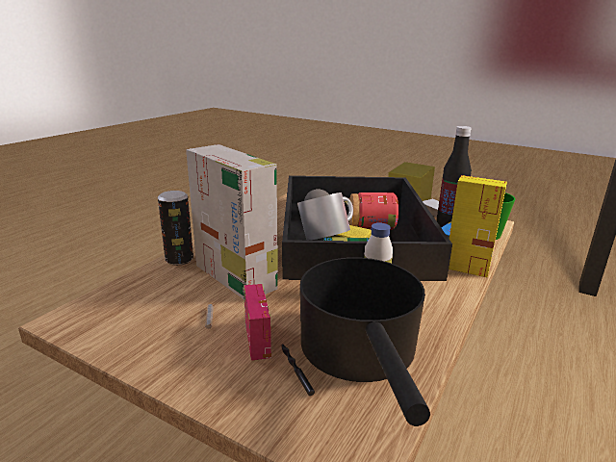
The distance from the camera to point (403, 182) is 115 centimetres.
The range from the camera to the can seen at (175, 227) is 83 centimetres.
Out of point (462, 133) and the box seen at (257, 321), the one further from the camera is point (462, 133).
